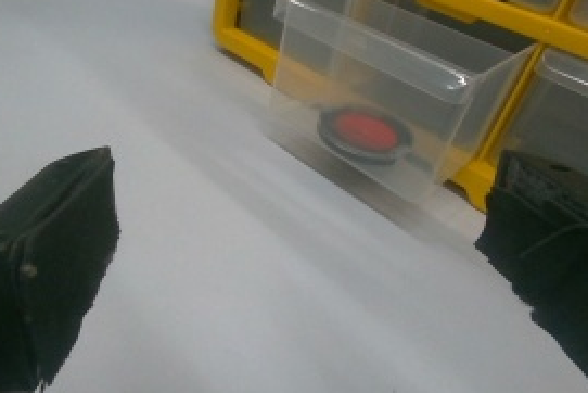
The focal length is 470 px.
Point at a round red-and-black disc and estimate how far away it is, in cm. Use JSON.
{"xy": [356, 131], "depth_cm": 26.6}
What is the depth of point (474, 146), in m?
0.284
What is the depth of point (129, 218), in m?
0.246
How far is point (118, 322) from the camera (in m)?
0.195
